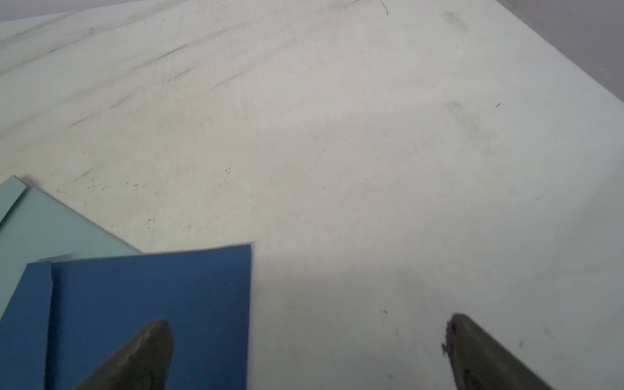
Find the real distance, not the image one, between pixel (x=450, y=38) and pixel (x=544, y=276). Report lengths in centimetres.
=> 19.3 centimetres
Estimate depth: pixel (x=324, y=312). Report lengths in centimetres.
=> 13.4 centimetres
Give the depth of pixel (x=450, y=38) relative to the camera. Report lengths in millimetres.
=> 245 millimetres
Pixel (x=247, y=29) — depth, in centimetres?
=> 26.4 centimetres
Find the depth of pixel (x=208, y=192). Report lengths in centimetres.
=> 16.9 centimetres
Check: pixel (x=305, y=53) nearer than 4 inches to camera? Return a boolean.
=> false
